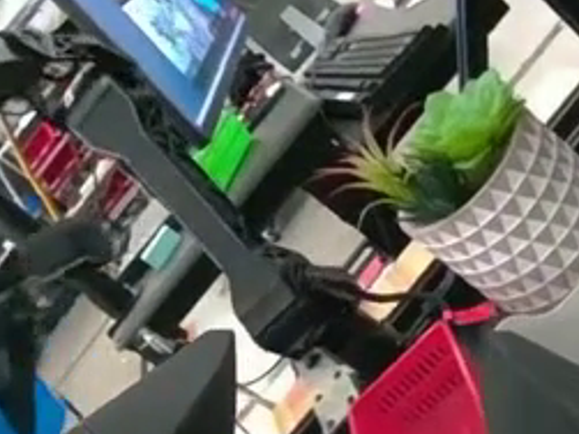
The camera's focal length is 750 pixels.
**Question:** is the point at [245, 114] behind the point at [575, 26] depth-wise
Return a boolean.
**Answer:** True

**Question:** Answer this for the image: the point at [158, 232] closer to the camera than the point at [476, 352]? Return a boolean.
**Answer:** False

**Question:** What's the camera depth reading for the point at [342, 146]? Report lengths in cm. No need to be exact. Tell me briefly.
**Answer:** Its depth is about 106 cm.

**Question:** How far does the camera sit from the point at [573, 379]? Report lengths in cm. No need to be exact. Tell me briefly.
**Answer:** Estimated at 9 cm.

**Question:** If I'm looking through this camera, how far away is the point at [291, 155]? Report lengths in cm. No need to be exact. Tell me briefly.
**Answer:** Roughly 104 cm from the viewpoint.

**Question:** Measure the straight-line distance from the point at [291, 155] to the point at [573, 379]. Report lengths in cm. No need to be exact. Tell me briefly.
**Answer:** That's roughly 96 cm.

